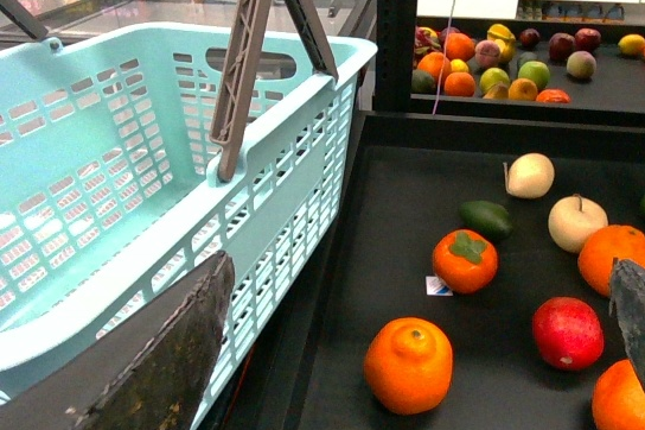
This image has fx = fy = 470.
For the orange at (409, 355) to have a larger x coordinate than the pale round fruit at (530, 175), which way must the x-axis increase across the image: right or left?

left

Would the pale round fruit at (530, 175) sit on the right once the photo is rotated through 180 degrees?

no

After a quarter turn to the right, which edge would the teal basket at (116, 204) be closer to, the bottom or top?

top

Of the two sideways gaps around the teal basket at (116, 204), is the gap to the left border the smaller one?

yes

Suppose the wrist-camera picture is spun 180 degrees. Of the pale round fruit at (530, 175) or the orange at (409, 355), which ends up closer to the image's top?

the orange

